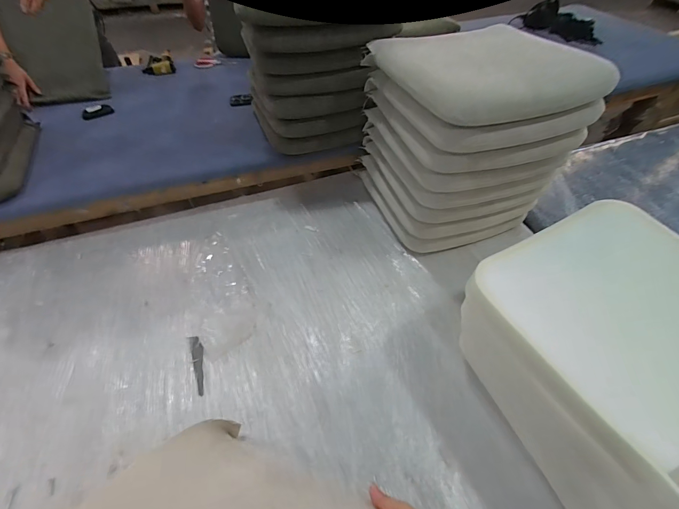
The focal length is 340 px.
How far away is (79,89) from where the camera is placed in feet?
4.56

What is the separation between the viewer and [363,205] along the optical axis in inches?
45.59

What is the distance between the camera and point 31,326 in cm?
88.7

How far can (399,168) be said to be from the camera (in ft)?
3.17

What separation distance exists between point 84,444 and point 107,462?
2.73 inches

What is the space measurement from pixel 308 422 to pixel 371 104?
903 millimetres

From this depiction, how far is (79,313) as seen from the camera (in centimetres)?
90.9

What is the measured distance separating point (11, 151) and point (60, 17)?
2.322 ft

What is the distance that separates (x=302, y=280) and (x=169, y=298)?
0.37 m

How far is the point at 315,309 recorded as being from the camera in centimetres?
92.6

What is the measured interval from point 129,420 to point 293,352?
0.39 m

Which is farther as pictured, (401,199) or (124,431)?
(401,199)

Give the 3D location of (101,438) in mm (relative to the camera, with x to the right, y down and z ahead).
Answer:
(-510, 395, 721)

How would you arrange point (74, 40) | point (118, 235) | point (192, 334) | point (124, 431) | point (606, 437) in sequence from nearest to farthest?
point (606, 437) < point (124, 431) < point (192, 334) < point (118, 235) < point (74, 40)

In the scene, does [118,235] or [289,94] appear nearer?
[289,94]

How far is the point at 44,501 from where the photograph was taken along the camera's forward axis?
2.149ft

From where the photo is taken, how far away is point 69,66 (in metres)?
1.37

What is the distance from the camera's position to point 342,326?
892 millimetres

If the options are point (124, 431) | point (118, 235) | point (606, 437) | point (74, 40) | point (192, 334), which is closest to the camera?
point (606, 437)

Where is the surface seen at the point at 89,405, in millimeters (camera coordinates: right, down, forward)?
(-568, 344, 763)

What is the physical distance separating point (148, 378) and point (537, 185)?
3.731 feet

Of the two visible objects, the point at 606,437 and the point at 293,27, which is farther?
the point at 293,27

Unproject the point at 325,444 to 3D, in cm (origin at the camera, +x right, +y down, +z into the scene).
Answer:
(-3.0, 40.5, 71.7)
